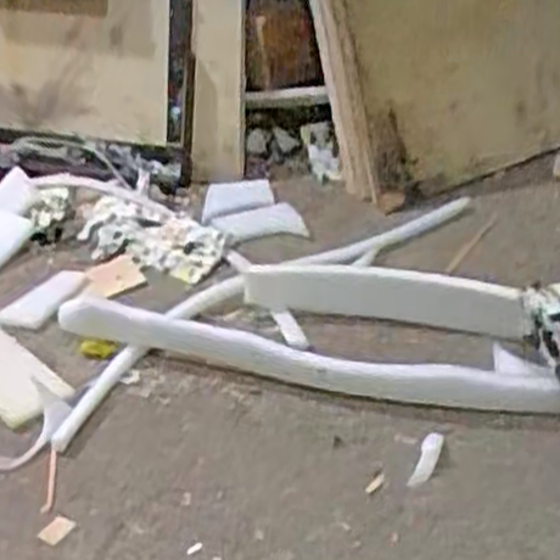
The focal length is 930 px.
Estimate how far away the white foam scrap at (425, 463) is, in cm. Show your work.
Opposite edges: (437, 432), (417, 486)
Physical size ~ 3.8 cm
Size in pixels = sqrt((437 - 417)**2 + (486 - 432)**2) = 58 px
Distance = focal length * physical size / size in pixels = 930 * 3.8 / 58 = 60.9 cm
